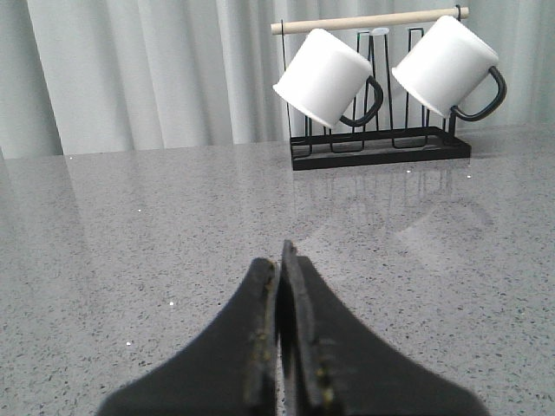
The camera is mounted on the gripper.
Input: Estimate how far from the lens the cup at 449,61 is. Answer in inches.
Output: 18.8 inches
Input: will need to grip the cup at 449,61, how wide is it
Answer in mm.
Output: 117 millimeters
